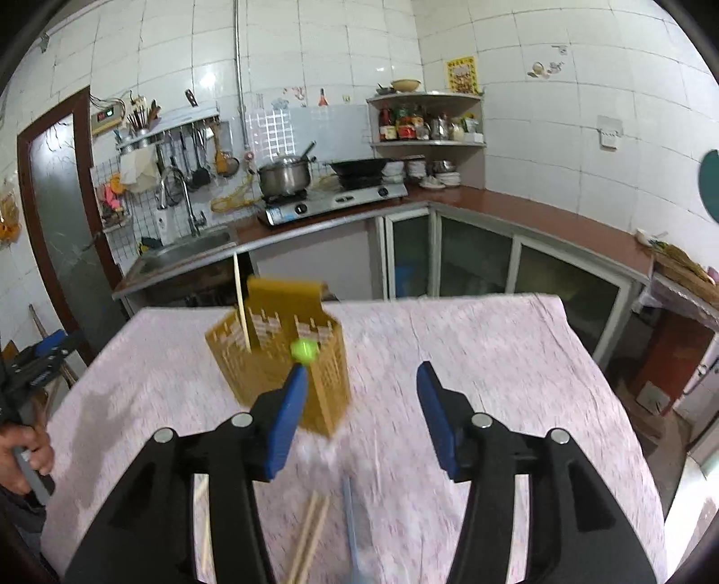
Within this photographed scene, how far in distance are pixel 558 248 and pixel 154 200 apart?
1.913 metres

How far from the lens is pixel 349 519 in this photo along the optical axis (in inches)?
8.37

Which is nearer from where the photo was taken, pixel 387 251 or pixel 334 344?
pixel 334 344

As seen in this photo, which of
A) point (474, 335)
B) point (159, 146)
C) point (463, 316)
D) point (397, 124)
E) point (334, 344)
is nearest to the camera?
point (334, 344)

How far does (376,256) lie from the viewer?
137.7cm

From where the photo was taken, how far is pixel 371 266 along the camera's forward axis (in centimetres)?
142.6

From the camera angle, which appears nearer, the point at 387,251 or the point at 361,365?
the point at 361,365

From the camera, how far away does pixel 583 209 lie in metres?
1.060

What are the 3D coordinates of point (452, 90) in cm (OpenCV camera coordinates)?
(63.9, -141.8, 145.7)

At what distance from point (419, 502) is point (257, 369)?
0.225 metres

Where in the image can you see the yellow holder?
(279, 354)

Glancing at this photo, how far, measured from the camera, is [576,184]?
104.4cm

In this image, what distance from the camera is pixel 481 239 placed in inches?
46.80

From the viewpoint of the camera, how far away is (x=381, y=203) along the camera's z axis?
1.291m

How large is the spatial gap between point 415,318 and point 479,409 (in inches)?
8.69

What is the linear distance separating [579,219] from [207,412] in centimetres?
158.3

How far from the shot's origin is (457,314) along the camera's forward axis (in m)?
0.499

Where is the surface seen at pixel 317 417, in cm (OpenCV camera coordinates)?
(-4.7, 13.7, 28.7)
